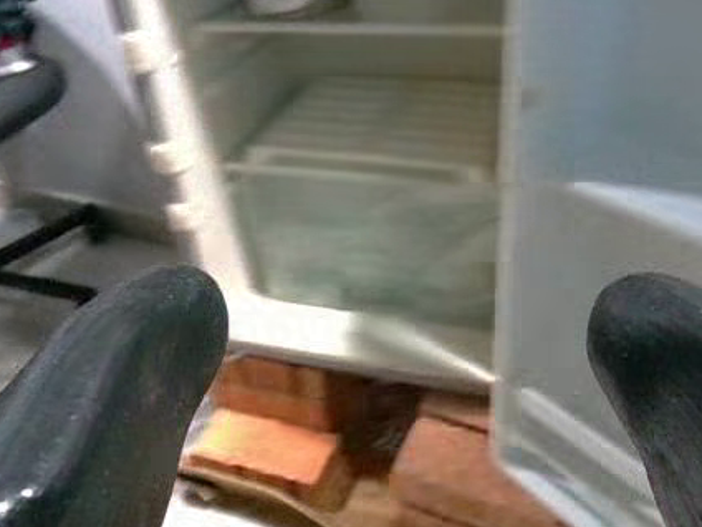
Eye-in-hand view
What is the distance between the surface at (514,458) and the surface at (191,347), measured point to point?
Answer:
approximately 61.3 centimeters
What's the z-distance of the surface at (663,183) from the camera?
Answer:
approximately 42.6 centimeters
How much deeper does the surface at (514,458) sit in the image than the surface at (191,347)?
Answer:
approximately 55.8 centimeters
the surface at (634,206) or the surface at (442,264) nearer to camera
Answer:
the surface at (634,206)
Checking: how far is the surface at (444,381) from my camera right now?
Answer:
approximately 83.0 centimeters
Please tell me the depth of the surface at (322,224) as seen from the camera.
Answer:
approximately 86.0 centimeters
Tell me the distance between the surface at (444,381) and the surface at (634,206).
Answer:
approximately 44.7 centimeters
